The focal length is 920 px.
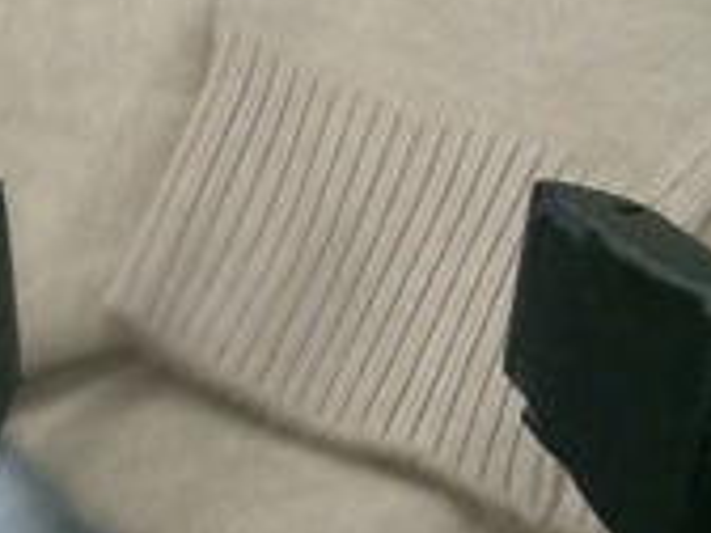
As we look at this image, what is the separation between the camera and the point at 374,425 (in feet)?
0.443

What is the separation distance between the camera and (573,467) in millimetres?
103

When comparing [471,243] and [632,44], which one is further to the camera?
[632,44]

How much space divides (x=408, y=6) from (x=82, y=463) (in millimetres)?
100

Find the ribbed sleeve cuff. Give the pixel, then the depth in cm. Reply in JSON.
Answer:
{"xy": [366, 293], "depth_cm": 14.7}

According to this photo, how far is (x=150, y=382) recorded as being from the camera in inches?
5.12

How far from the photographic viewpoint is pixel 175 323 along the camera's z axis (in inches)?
5.20

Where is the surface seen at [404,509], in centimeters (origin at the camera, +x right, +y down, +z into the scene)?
(0.6, 3.4, 12.9)

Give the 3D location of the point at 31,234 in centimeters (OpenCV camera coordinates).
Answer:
(-4.7, -0.5, 12.9)

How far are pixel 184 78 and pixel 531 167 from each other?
62mm

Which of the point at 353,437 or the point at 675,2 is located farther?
the point at 675,2

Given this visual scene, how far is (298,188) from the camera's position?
0.148 m

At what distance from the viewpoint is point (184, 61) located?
155mm

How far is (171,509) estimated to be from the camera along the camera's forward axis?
12.0 centimetres

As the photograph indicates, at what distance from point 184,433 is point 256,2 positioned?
3.08 inches

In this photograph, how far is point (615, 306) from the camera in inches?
3.83

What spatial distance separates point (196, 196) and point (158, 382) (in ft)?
0.095

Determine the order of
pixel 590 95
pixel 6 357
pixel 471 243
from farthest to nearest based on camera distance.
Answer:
pixel 590 95
pixel 471 243
pixel 6 357
